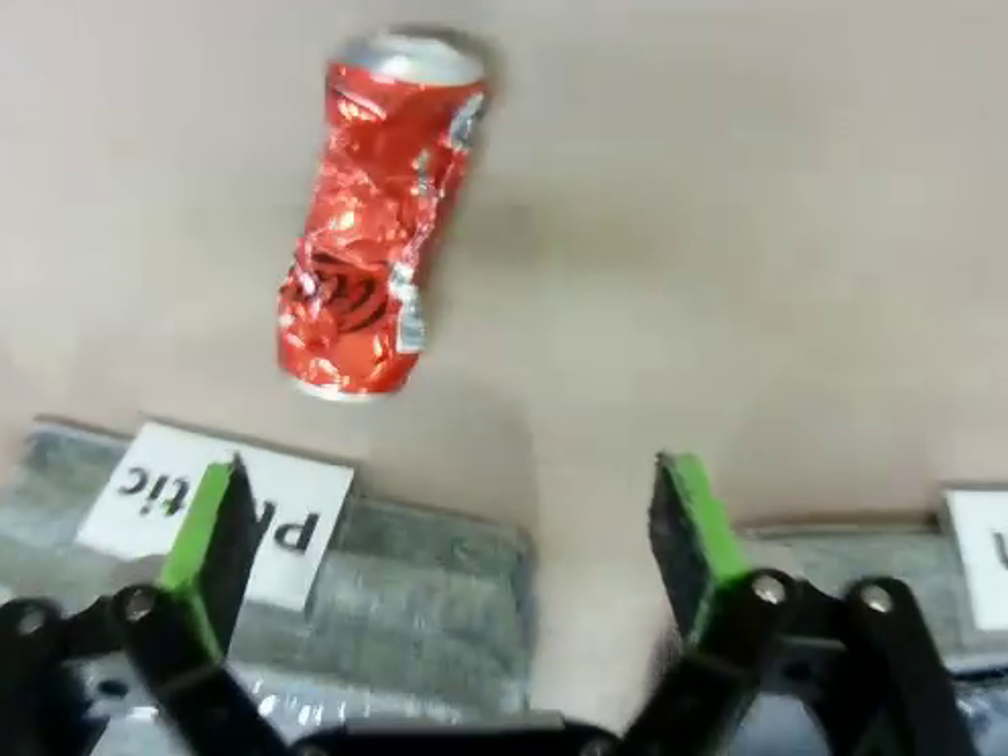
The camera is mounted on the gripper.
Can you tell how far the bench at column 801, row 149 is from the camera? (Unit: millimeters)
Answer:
242 millimeters.
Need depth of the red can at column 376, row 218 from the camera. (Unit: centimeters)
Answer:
24.7 centimeters.
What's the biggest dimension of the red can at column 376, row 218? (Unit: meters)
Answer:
0.130 meters.
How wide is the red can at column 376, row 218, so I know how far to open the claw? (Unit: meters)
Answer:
0.048 meters.
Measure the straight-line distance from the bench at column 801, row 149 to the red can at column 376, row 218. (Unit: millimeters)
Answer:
156 millimeters.
